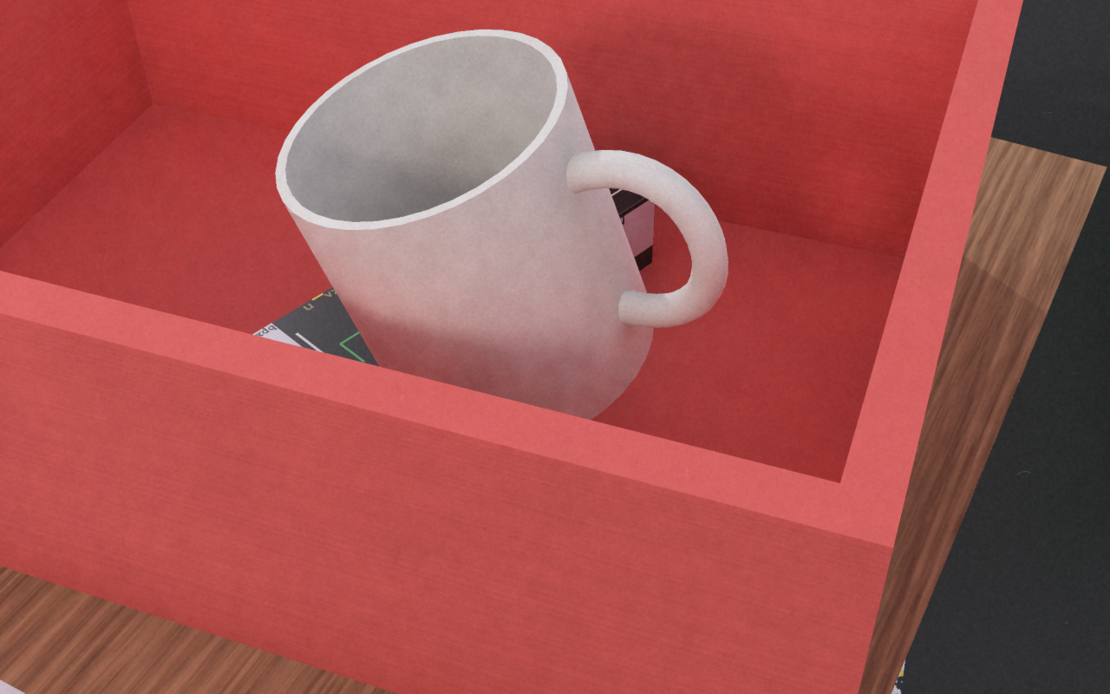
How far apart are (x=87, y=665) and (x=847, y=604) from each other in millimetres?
234

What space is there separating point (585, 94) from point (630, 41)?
0.108 ft

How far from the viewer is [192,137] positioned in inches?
23.89

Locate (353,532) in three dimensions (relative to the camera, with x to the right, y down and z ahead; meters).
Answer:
(-0.052, 0.048, 0.350)

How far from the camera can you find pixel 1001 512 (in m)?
1.360

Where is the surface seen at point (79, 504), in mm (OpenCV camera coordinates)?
(-137, 45, 391)

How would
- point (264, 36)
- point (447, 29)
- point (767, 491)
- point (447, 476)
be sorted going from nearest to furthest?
point (767, 491), point (447, 476), point (447, 29), point (264, 36)

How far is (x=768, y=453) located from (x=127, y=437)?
0.212m

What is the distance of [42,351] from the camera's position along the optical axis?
13.65 inches

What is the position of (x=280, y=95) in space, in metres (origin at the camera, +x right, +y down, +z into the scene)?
(-0.121, -0.110, 0.596)

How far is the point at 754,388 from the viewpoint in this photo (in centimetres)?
48.4

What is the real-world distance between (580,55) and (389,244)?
0.679 ft

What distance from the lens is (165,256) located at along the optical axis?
545 millimetres

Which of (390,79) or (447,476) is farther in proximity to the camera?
(390,79)

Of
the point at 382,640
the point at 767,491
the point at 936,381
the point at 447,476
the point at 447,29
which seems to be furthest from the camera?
the point at 447,29

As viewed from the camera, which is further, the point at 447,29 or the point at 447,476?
the point at 447,29

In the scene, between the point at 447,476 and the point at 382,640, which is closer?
the point at 447,476

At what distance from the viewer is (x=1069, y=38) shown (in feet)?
6.658

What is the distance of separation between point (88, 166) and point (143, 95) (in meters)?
0.048

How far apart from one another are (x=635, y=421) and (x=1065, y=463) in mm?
1063

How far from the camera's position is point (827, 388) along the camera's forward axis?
0.484 m

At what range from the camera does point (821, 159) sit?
52.0 cm

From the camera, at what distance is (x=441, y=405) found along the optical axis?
1.035 ft
